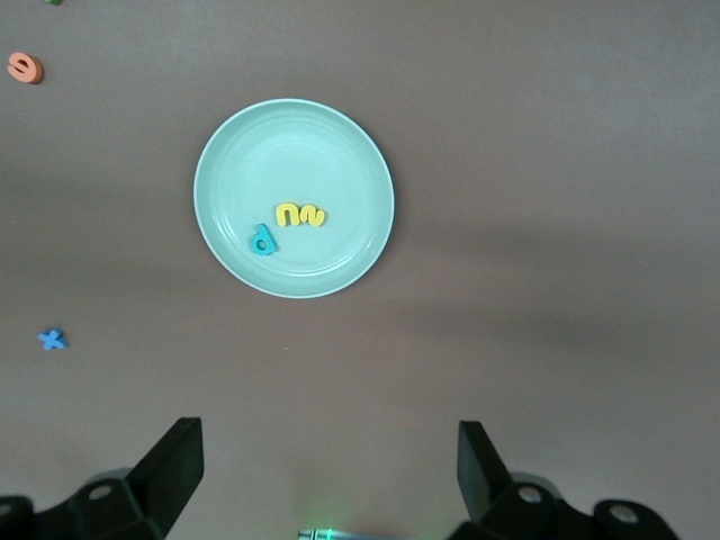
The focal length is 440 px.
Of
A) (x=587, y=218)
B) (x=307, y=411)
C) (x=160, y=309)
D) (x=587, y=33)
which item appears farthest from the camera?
(x=307, y=411)

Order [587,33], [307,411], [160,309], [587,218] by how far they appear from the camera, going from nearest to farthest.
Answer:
[587,33]
[587,218]
[160,309]
[307,411]

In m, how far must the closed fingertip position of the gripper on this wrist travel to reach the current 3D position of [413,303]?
0.332

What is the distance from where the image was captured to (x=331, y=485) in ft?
1.911

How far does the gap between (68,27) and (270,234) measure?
0.267 metres

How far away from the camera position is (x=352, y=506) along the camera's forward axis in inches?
23.37

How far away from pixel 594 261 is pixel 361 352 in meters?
0.276

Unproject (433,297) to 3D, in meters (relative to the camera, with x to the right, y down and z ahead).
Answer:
(0.079, 0.029, 0.485)

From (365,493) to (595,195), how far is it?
18.39 inches

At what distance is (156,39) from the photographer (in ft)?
1.334

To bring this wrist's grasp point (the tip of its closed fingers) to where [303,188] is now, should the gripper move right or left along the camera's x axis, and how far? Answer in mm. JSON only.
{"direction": "left", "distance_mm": 50}

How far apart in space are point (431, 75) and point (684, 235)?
313mm

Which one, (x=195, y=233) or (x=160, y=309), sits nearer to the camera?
(x=195, y=233)

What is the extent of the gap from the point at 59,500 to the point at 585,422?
72.2cm

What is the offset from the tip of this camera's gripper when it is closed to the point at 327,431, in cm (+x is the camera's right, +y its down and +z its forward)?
(-3.4, 14.3, 38.8)

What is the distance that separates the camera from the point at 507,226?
45.6 cm

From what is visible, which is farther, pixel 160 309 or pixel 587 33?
pixel 160 309

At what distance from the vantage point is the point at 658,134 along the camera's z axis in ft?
1.379

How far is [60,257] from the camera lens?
484 mm

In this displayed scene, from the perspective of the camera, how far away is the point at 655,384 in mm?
513

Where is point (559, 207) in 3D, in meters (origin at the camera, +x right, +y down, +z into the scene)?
(0.203, -0.066, 0.447)

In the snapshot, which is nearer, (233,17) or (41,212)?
(233,17)

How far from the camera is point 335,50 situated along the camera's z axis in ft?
1.329

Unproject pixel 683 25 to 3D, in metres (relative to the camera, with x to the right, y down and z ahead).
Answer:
(0.288, -0.222, 0.389)

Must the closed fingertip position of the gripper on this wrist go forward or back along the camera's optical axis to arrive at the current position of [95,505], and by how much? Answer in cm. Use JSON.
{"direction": "back", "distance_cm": 6.3}

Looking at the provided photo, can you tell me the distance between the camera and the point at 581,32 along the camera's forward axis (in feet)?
1.290

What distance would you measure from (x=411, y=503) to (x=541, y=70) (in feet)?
1.791
